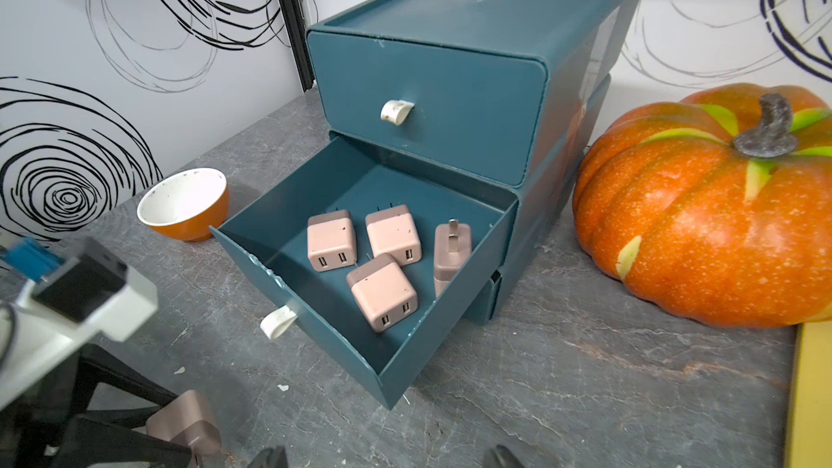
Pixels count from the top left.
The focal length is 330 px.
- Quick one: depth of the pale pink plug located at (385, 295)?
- Approximately 9.6 inches.
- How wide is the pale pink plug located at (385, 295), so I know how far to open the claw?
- Approximately 1.6 inches.
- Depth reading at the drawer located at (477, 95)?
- Approximately 7.7 inches.
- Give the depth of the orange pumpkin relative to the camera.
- Approximately 9.3 inches.
